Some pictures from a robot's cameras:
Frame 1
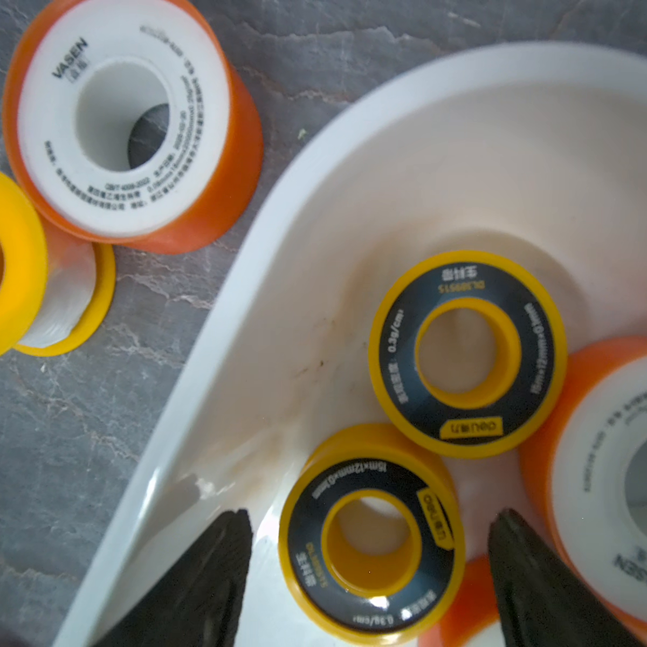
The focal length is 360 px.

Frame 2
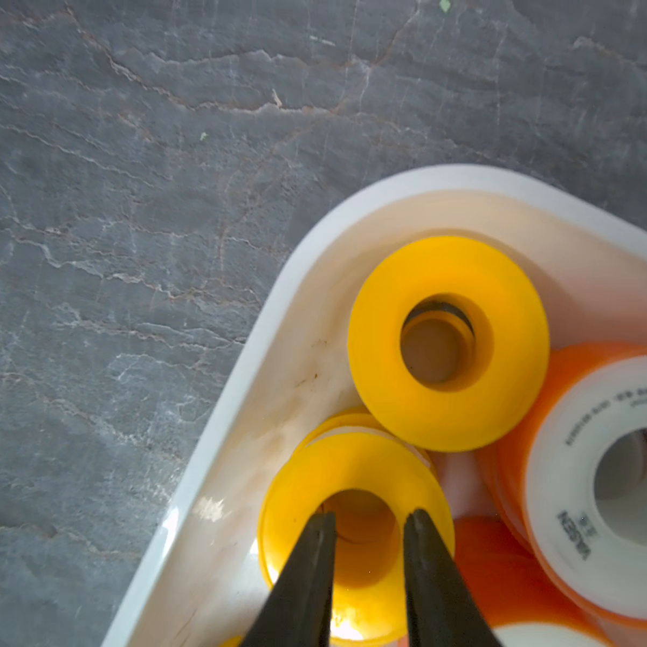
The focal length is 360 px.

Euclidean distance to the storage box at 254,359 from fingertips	5.1 centimeters
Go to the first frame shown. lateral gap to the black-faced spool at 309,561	Left 1.8 centimeters
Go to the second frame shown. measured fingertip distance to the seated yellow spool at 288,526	2.7 centimeters
